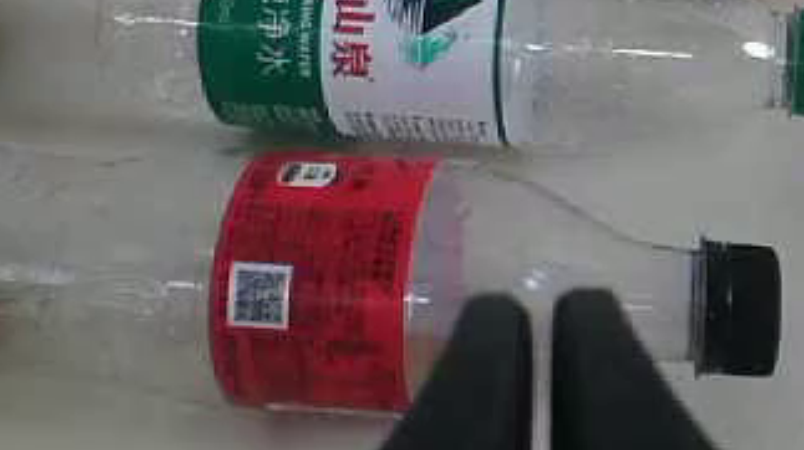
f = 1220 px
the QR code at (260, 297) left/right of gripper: Left
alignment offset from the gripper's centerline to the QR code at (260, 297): Left: 0.064 m and down: 0.079 m
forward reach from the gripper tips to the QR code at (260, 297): 0.142 m
